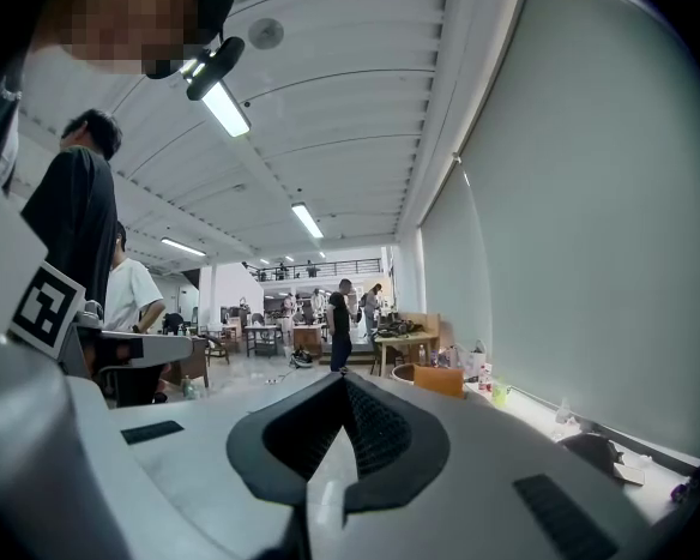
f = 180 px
Q: Depth to the surface at (408, 341), please. In m, please. Reply in plain English.
A: From where the picture was taken, the surface at (408, 341) is about 2.07 meters away.
Q: How far away does the surface at (433, 229) sit from the point where this was shot, in m? Reply in plain English.
A: In camera coordinates, the surface at (433, 229) has a depth of 2.44 meters.
Q: How far into the scene is the surface at (482, 250), counting from the camera, in m? Reply in plain English.
A: In camera coordinates, the surface at (482, 250) has a depth of 1.40 meters.
Q: If you stretched a string from the surface at (408, 341) straight to the surface at (433, 229), how long would it be, in m? Reply in plain English.
A: The Euclidean distance from the surface at (408, 341) to the surface at (433, 229) measures 1.58 meters.
Q: What distance is the surface at (236, 329) from the camera at, in m? Reply in plain English.
A: The surface at (236, 329) has a depth from the camera of 4.52 meters.
Q: distance from camera to the surface at (442, 242), in m? Reply in plain English.
A: Relative to the camera, the surface at (442, 242) sits at a depth of 2.18 meters.
